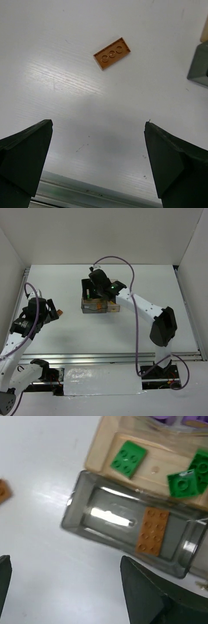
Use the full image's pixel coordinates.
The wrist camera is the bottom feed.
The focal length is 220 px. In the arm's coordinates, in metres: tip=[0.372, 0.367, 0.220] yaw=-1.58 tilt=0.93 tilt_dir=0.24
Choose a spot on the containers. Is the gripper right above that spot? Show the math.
Containers: at (71, 514)
Where the gripper would land: (110, 548)
Error right in the image ~ -0.045 m
Error up in the image ~ 0.046 m
Image right, in the arm's axes = (cos(yaw), sin(yaw)) = (cos(-1.58), sin(-1.58)) = (-0.009, -1.000)
Image up, in the arm's axes = (-sin(yaw), cos(yaw)) = (1.000, -0.009)
Move = error right * image right + error up * image up = -0.045 * (-0.009, -1.000) + 0.046 * (1.000, -0.009) = (0.046, 0.045) m
Goal = tip + move = (0.372, 0.367) + (0.046, 0.045) = (0.418, 0.412) m
Length of the move = sqrt(0.046**2 + 0.045**2) = 0.064 m
Lined up (within 0.02 m)? 0.064 >= 0.02, so no
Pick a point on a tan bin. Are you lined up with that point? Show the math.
Tan bin: at (96, 443)
Where the gripper would land: (110, 548)
Error right in the image ~ -0.009 m
Error up in the image ~ 0.133 m
Image right, in the arm's axes = (cos(yaw), sin(yaw)) = (cos(-1.58), sin(-1.58)) = (-0.009, -1.000)
Image up, in the arm's axes = (-sin(yaw), cos(yaw)) = (1.000, -0.009)
Move = error right * image right + error up * image up = -0.009 * (-0.009, -1.000) + 0.133 * (1.000, -0.009) = (0.133, 0.008) m
Goal = tip + move = (0.372, 0.367) + (0.133, 0.008) = (0.505, 0.375) m
Length of the move = sqrt(0.133**2 + 0.008**2) = 0.133 m
Lined up (within 0.02 m)? 0.133 >= 0.02, so no
